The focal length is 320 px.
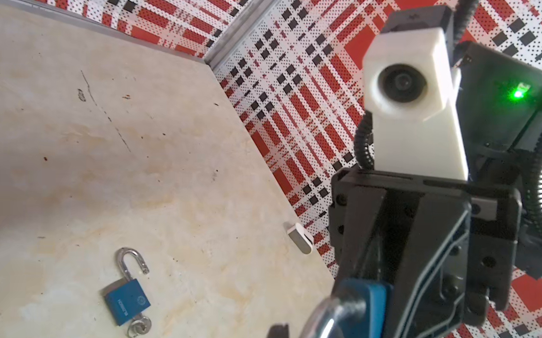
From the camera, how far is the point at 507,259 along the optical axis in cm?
14.8

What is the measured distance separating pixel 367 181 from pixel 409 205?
0.082 feet

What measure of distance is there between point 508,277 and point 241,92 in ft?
2.624

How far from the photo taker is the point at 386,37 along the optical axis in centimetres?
13.4

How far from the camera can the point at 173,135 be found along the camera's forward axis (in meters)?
0.593

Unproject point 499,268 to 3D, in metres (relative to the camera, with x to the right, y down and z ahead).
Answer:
(0.116, 0.047, 0.151)

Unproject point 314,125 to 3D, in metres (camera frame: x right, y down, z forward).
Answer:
(0.111, -0.102, 0.785)

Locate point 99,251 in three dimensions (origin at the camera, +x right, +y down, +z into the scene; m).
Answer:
(-0.193, 0.088, 0.388)

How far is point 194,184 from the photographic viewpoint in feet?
1.851

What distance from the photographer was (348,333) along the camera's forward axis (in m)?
0.108

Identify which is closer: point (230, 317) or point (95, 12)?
point (230, 317)

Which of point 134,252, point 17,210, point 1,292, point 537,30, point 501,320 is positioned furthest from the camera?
point 501,320

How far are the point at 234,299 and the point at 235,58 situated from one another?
24.19 inches

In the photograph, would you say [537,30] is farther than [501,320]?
No

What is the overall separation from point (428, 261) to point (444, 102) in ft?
0.207

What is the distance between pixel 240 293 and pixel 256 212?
0.174m

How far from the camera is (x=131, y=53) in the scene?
640 mm

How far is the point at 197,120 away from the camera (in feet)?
2.208

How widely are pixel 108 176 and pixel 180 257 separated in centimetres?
14.0

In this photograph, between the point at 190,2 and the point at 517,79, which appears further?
the point at 190,2

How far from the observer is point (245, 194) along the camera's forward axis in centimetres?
64.9

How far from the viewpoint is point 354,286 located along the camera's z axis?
0.363ft

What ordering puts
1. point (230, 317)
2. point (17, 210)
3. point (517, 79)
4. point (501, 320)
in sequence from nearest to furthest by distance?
point (517, 79), point (17, 210), point (230, 317), point (501, 320)
